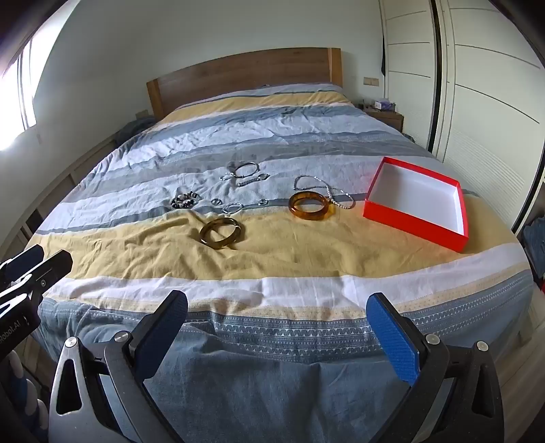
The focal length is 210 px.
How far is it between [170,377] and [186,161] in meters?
0.659

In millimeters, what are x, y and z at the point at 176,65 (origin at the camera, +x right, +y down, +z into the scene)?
(-942, -1571, 1338)

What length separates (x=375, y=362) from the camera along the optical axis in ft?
0.589

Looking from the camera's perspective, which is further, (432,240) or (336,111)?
(336,111)

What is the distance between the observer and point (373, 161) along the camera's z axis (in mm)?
503

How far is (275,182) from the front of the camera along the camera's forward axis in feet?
1.524

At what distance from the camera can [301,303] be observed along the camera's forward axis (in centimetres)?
24.9

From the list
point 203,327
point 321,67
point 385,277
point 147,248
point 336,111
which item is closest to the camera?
point 203,327

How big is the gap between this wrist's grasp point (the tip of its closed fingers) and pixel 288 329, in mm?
115

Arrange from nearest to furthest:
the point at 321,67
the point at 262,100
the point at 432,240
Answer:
the point at 432,240 < the point at 262,100 < the point at 321,67

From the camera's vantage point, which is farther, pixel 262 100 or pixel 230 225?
pixel 262 100

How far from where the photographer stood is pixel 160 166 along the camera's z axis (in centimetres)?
65.9

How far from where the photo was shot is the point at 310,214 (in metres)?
0.366

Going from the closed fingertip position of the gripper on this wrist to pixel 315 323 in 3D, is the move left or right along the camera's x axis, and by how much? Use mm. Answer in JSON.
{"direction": "right", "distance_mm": 42}

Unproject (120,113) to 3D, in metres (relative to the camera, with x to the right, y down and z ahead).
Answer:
(-1.689, -1.275, 1.511)

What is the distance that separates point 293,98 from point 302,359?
156.9 cm

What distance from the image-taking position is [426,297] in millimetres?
220

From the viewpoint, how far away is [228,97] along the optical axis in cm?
135.4

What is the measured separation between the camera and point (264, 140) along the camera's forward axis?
2.328ft

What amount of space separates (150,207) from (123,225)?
0.280 feet

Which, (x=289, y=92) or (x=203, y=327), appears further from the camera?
(x=289, y=92)

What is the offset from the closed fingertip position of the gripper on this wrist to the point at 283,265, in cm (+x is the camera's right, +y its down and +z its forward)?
(0.8, 1.1, 16.7)

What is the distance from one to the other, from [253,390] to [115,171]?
41.19 inches

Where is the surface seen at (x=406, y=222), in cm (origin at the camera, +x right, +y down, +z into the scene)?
(21.6, -1.7, 30.3)

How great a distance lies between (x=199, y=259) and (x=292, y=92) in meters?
1.527

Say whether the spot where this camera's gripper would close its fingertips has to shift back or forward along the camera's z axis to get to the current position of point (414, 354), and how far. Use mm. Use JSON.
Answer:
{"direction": "back", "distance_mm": 76}

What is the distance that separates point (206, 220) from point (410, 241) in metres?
0.374
